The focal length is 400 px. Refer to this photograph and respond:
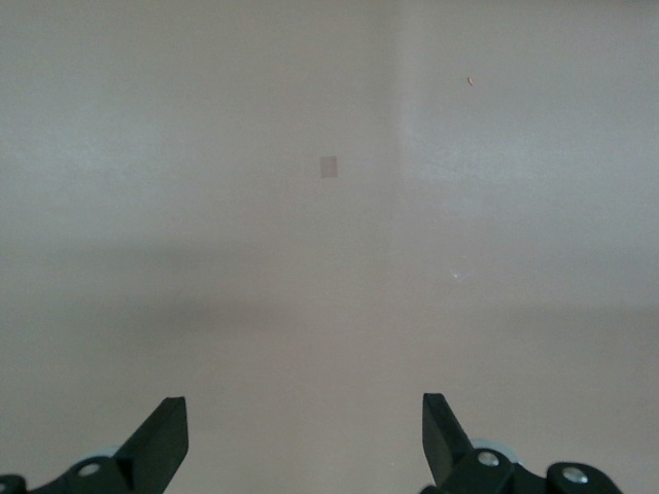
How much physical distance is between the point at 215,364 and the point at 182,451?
481mm

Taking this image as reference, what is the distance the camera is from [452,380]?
61.3 cm

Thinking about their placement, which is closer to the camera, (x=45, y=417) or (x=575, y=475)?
(x=575, y=475)

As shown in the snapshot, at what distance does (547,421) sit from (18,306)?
82.6 cm

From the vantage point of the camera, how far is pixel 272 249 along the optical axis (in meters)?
0.576

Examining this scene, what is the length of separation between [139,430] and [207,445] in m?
0.575

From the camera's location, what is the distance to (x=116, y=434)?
2.024ft

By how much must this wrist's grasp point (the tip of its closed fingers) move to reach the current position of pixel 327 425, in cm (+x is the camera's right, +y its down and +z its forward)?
(0.3, 21.0, 45.8)

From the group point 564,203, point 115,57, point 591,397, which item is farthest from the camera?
point 591,397

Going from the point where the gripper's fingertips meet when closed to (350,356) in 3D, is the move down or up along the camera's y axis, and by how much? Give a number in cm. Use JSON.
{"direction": "down", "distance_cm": 9.7}

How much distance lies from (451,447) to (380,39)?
21.34 inches

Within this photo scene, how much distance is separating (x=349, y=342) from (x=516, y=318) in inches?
10.00

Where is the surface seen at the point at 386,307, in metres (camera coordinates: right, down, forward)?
(0.080, 0.083, 0.593)

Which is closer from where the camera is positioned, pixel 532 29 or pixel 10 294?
pixel 532 29

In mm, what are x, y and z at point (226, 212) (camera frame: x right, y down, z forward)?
(-152, -55, 567)

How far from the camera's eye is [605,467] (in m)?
0.640

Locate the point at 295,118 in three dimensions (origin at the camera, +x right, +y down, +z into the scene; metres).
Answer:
(-0.052, -0.182, 0.548)

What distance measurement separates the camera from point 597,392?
620mm

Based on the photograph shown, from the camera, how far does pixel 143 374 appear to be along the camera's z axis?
60.3 centimetres

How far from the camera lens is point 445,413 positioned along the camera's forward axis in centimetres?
13.1

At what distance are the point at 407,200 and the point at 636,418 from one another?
1.669 feet

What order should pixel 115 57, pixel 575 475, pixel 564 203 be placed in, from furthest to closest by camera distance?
pixel 564 203
pixel 115 57
pixel 575 475

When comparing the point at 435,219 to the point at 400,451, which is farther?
the point at 400,451

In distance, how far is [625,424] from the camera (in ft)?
2.063

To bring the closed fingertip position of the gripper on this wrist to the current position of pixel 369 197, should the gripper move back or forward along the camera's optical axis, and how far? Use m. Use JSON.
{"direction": "forward", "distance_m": 0.403}

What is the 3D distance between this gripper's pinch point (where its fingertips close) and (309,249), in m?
0.419

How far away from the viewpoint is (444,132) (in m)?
0.555
